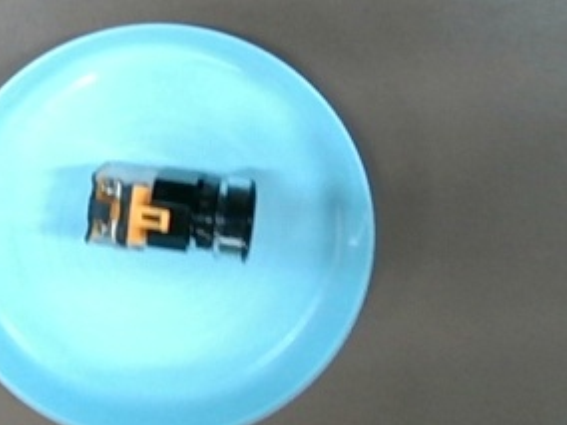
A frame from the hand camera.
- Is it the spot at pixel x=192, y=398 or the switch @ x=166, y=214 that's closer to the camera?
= switch @ x=166, y=214
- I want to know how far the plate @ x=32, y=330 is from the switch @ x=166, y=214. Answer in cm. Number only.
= 9.2
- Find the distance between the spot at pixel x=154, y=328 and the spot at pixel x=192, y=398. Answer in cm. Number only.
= 3.8
